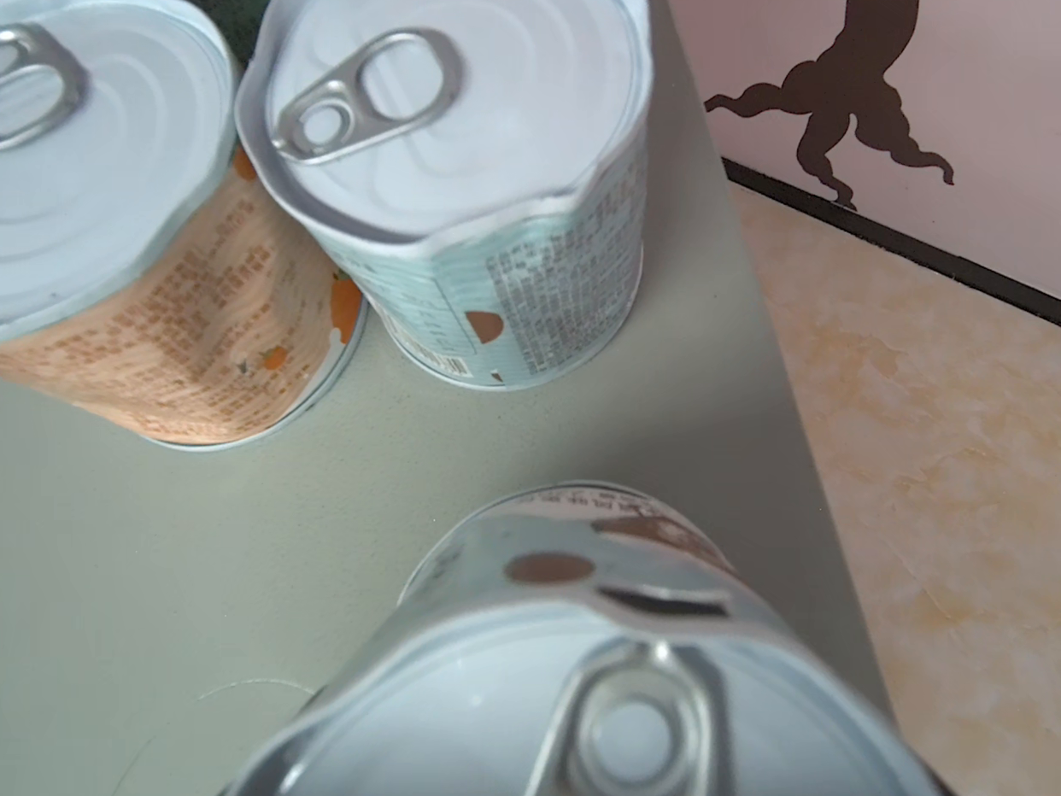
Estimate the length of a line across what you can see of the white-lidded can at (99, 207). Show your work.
True span ≈ 7.4 cm
Endpoints: (33, 385), (178, 0)
Span in the image = sqrt((178 - 33)^2 + (385 - 0)^2) = 411 px
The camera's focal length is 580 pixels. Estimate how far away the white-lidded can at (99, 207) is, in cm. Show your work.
Depth = focal length * true span / span in the image = 580 * 7.4 / 411 = 10.4 cm
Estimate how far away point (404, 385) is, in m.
0.149
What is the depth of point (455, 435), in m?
0.144
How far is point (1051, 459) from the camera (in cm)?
47.7
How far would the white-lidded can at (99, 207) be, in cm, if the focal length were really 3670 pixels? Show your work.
Depth = focal length * true span / span in the image = 3670 * 7.4 / 411 = 66.1 cm
